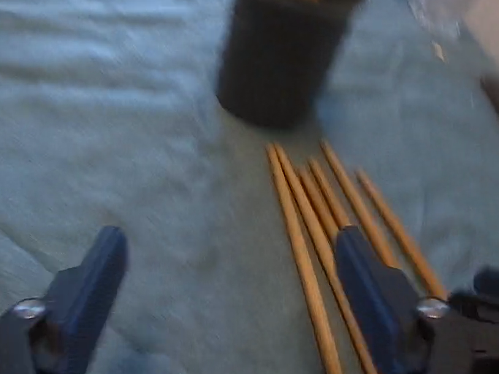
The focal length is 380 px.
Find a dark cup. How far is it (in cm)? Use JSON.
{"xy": [284, 37], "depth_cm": 19.8}
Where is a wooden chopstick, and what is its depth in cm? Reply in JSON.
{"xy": [297, 244], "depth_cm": 19.4}
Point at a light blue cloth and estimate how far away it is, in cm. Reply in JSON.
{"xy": [42, 103], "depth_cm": 22.6}
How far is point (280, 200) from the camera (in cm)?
21.4
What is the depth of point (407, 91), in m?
0.316
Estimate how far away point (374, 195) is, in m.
0.228
